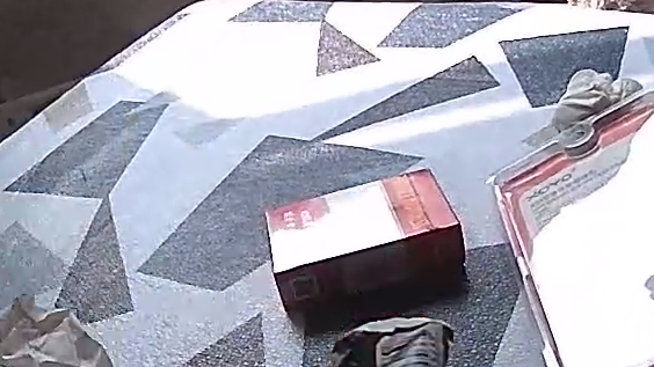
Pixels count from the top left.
To retreat from the white tissue wad, should a gripper at the image's centre head right or left in the picture?

left

Which side edge of the image is the white tissue wad close to, right or left?

right

Which side edge, left or right, would the pink-rimmed blister pack leave the frame through if it took the longest horizontal path out?

left

To set a cup down right next to the pink-rimmed blister pack, which side of the image should it go on, left or right?

right

